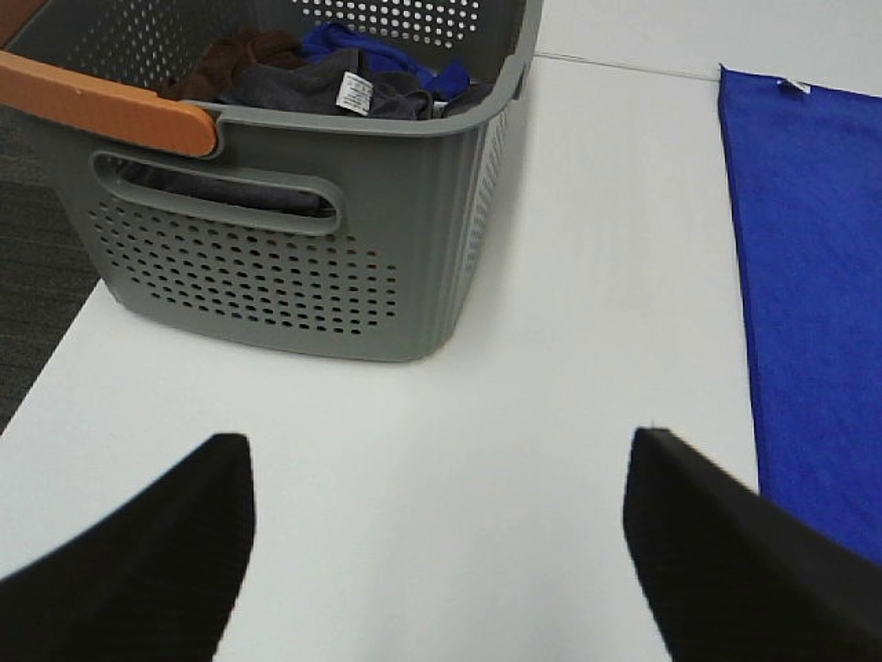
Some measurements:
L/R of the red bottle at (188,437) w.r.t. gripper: not in view
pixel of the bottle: not in frame
